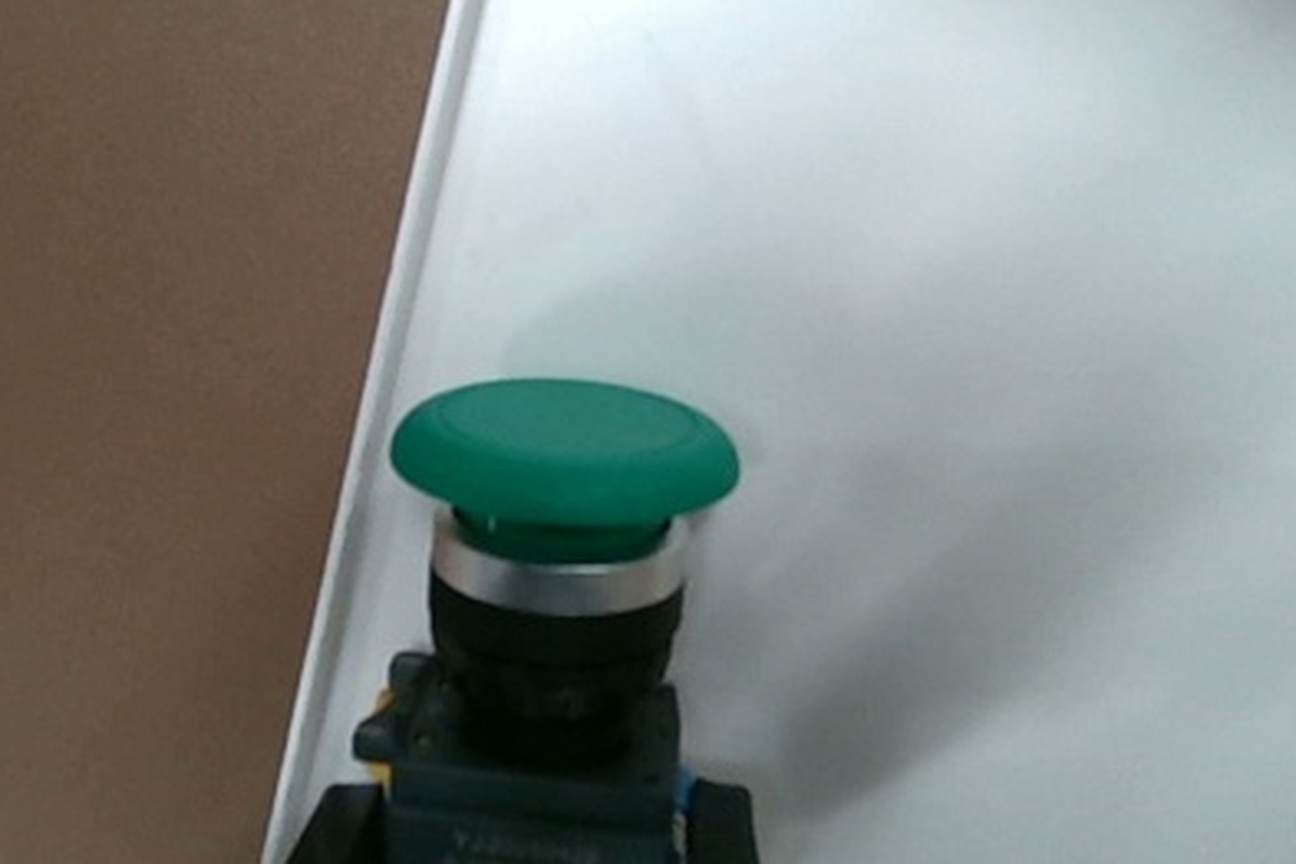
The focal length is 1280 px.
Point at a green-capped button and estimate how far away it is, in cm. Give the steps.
Location: (562, 473)
Edge pixels: (400, 471), (737, 471)
Size in pixels = 737 - 400 = 337 px
True size ≈ 4.0 cm
Distance = focal length * true size / size in pixels = 1280 * 4.0 / 337 = 15.2 cm
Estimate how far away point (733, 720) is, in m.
0.215
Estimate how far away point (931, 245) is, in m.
0.193
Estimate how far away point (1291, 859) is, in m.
0.215
